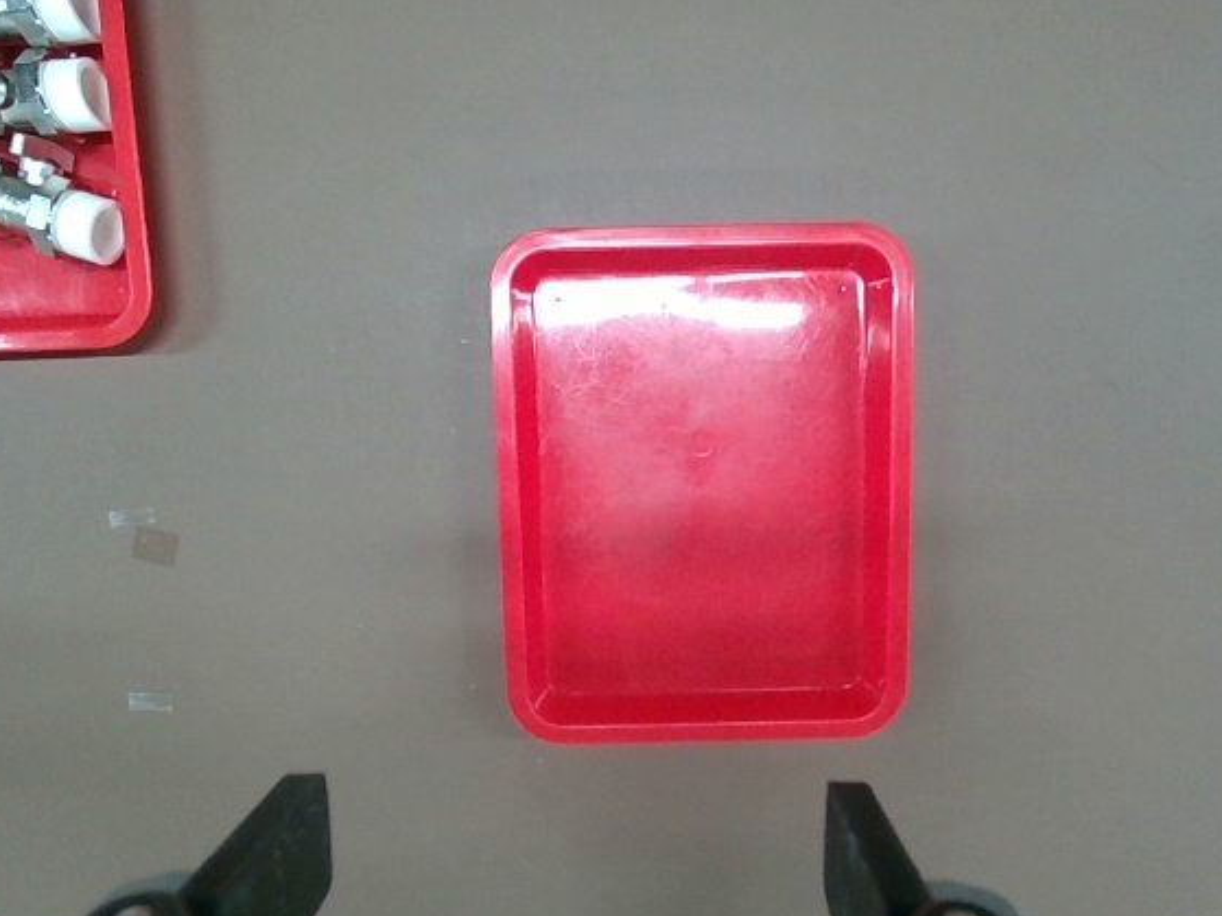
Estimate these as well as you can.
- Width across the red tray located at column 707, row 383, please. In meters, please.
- approximately 0.261 meters
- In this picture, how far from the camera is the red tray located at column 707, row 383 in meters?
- approximately 0.560 meters
